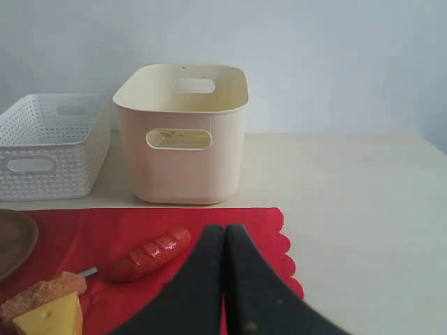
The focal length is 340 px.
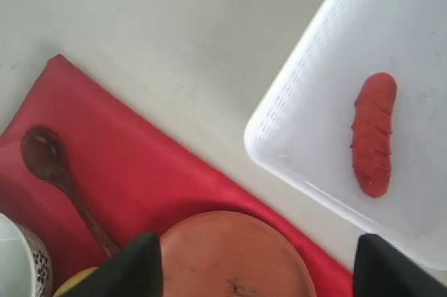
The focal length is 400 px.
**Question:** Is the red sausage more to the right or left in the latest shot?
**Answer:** right

